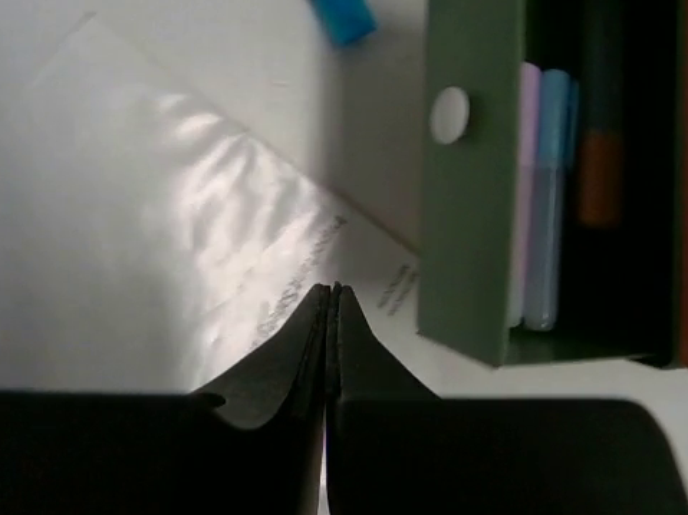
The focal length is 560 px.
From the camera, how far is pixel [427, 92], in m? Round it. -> 0.24 meters
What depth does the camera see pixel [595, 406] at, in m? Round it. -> 0.03 meters
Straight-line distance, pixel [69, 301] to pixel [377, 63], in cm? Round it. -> 21 centimeters
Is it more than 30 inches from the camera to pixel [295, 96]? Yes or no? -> No
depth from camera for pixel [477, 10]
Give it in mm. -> 206 millimeters
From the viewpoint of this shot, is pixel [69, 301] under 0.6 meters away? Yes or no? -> Yes
